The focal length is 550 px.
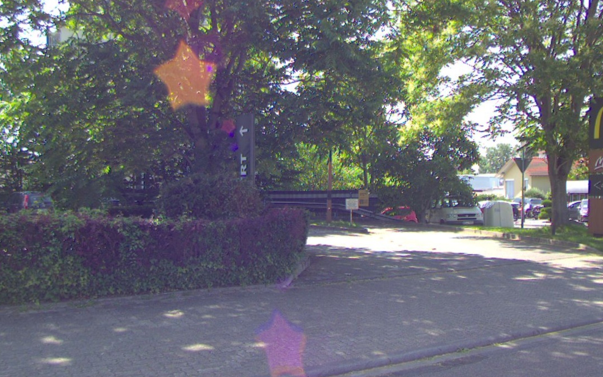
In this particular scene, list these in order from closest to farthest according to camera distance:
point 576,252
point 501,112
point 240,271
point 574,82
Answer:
point 240,271, point 576,252, point 574,82, point 501,112

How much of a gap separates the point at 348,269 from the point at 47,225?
5.36 metres

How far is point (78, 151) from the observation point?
12.1 meters

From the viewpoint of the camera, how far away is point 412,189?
26913 millimetres

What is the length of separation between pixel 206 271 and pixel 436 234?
13.3 metres

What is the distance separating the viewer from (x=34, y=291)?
6.66m

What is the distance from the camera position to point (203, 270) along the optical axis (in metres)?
8.10

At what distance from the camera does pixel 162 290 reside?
7655mm

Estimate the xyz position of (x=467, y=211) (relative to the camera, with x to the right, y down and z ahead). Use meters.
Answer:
(7.85, 1.07, 26.80)

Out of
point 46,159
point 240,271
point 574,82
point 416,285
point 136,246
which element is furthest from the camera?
point 574,82

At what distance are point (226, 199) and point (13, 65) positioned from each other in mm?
6936

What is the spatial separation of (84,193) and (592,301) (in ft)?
32.1

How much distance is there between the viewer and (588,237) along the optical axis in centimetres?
1648

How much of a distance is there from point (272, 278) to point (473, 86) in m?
14.9

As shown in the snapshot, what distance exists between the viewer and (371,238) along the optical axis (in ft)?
59.0

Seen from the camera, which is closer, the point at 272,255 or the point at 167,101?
the point at 272,255

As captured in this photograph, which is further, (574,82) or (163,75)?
(574,82)

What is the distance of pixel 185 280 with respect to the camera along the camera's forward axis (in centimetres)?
791

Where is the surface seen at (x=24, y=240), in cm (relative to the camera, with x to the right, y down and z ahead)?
(-346, 62, 653)

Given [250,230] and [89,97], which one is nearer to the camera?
[250,230]

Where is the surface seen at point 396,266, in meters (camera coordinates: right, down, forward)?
(1.82, 1.46, 10.83)

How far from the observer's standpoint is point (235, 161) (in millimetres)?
10736

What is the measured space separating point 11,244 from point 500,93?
20780mm
